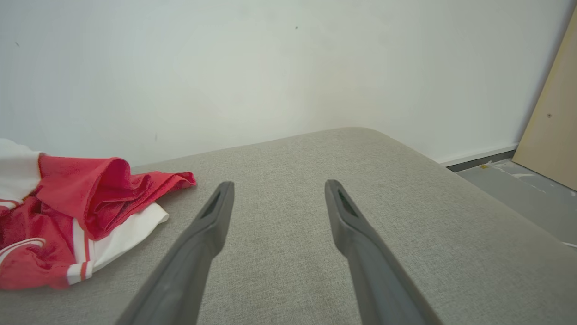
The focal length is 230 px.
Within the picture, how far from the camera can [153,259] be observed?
211mm

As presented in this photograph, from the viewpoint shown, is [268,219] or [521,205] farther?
[521,205]

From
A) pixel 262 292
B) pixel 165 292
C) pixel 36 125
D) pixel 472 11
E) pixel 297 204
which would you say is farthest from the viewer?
pixel 472 11

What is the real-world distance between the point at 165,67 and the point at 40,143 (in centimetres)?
34.7

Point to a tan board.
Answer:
(555, 113)

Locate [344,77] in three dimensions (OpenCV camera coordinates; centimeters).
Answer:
(14.7, -22.1, 61.1)

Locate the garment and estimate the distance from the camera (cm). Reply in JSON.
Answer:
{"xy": [83, 200], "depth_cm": 22.2}

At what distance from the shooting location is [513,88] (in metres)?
0.751

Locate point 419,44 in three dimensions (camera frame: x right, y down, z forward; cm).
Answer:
(34.9, -31.4, 62.0)

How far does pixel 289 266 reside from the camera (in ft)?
0.647

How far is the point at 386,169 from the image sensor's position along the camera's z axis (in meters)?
0.328

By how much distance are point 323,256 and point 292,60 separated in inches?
19.43

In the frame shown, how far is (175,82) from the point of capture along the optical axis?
1.732 feet

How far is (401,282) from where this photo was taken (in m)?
0.060

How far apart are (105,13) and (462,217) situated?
687mm

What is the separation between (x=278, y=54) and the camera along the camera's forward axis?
1.823 feet

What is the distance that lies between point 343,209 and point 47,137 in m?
0.715

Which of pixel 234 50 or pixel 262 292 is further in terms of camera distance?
pixel 234 50

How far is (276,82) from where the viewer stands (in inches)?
22.76
